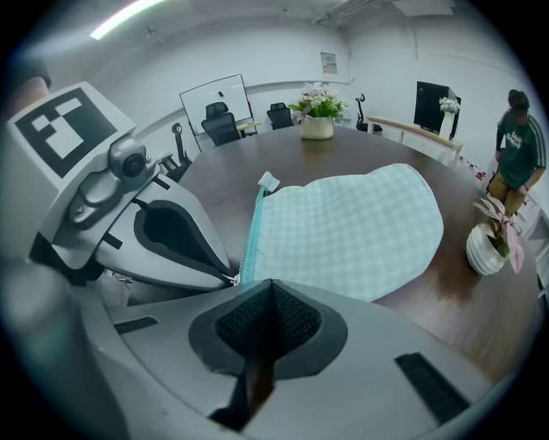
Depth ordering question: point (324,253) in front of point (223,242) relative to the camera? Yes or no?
yes
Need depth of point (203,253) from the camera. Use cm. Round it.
It's roughly 10 cm from the lens.
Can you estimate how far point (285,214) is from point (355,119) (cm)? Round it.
roughly 430 cm
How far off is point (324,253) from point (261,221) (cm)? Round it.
Roughly 8 cm in a straight line.
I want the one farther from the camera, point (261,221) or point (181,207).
Probably point (261,221).
